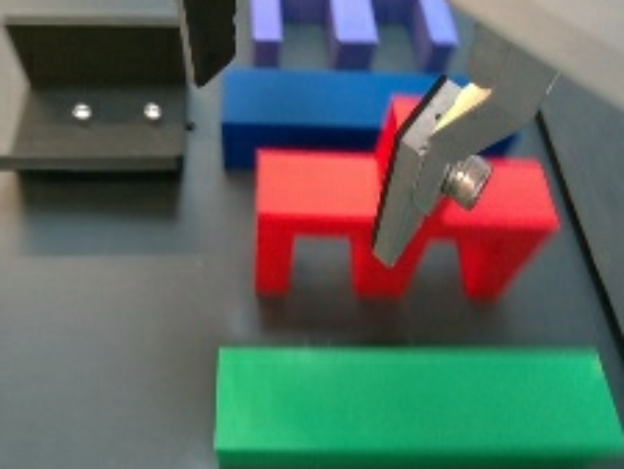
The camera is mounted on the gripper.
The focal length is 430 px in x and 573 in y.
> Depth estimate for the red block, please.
Approx. 221 millimetres
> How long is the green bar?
Approx. 198 millimetres
